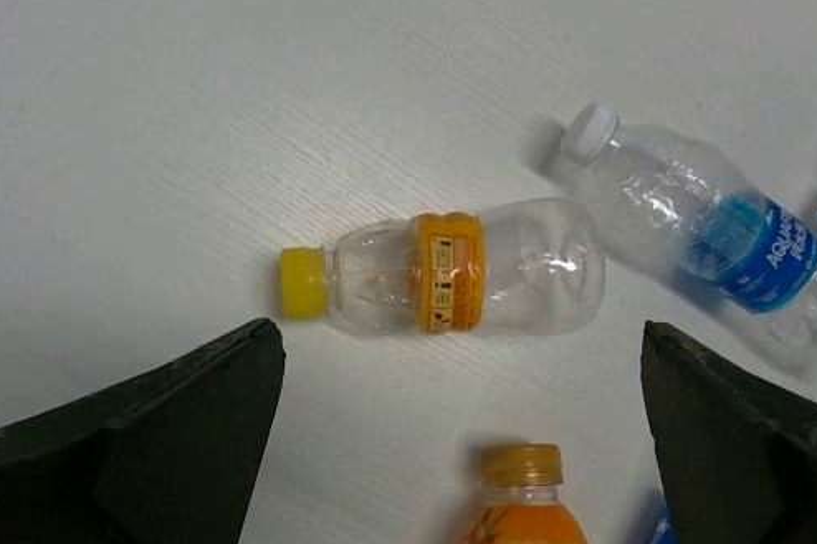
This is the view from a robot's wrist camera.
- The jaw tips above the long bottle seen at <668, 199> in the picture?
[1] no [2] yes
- 1
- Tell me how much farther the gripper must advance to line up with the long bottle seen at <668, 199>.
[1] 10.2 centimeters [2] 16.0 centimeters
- 2
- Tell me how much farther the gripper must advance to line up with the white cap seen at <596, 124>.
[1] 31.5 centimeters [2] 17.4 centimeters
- 2
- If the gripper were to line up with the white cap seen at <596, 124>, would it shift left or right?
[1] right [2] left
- 1
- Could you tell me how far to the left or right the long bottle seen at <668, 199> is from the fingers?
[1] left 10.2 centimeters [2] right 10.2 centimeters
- 2
